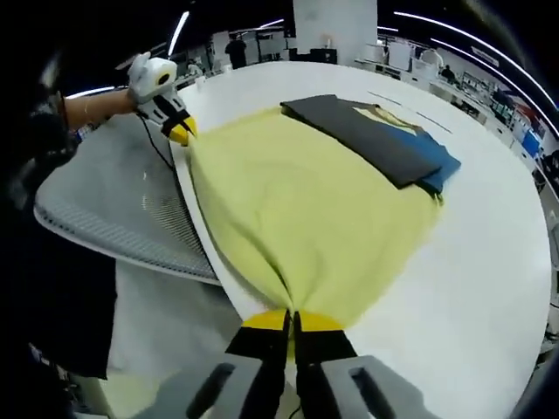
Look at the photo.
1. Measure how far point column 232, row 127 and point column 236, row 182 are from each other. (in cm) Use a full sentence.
From point column 232, row 127 to point column 236, row 182 it is 17.6 centimetres.
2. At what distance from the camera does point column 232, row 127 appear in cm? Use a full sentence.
Seen from the camera, point column 232, row 127 lies at a depth of 29.5 centimetres.
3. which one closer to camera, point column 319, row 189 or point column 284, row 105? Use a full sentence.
Looking at point column 319, row 189 and point column 284, row 105, what sits nearer the lens is point column 319, row 189.
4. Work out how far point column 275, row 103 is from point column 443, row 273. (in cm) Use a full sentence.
The direct distance between point column 275, row 103 and point column 443, row 273 works out to 44.8 centimetres.
